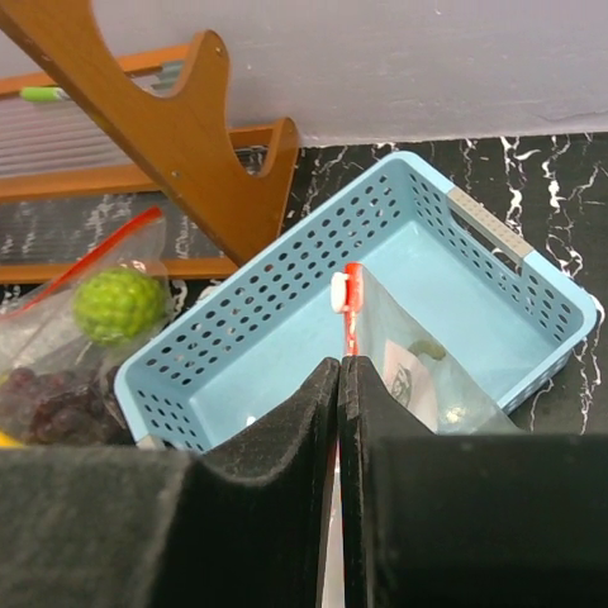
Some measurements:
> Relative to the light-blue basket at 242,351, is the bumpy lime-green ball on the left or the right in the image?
Left.
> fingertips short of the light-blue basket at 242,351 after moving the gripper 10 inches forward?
No.
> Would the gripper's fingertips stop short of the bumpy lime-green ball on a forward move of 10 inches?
No.
